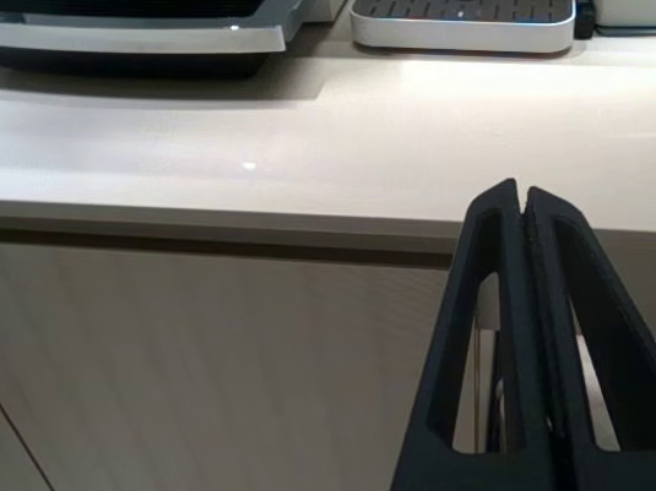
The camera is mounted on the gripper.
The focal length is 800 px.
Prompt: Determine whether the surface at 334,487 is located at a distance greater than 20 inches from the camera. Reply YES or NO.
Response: YES

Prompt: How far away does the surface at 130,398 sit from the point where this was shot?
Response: around 26.9 inches

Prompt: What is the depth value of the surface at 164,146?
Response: around 23.6 inches

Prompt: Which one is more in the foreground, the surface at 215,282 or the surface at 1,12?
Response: the surface at 215,282

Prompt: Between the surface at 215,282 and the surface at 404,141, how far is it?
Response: around 6.5 inches

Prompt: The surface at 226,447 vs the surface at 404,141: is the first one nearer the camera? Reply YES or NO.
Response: NO

